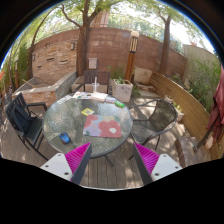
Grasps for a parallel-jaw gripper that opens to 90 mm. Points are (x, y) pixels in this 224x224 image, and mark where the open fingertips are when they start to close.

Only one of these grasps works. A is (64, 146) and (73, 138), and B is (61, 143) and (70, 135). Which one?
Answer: B

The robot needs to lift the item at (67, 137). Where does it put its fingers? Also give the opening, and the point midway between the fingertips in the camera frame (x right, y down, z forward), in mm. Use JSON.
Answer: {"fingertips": [[61, 142], [69, 135]], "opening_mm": 79, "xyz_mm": [-295, 171, 476]}

